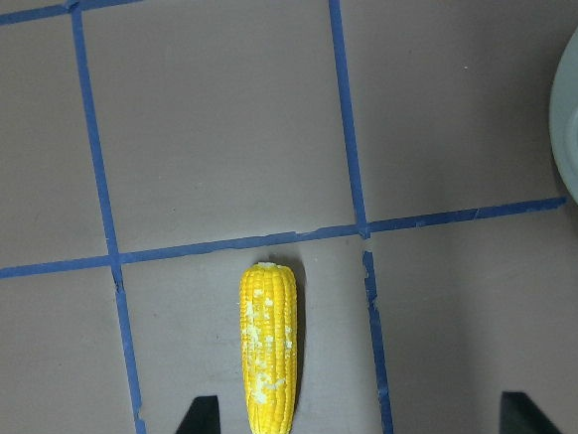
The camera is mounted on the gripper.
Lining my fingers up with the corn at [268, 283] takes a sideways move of 2.2 in to the left.
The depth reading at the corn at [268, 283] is 15.3 in.
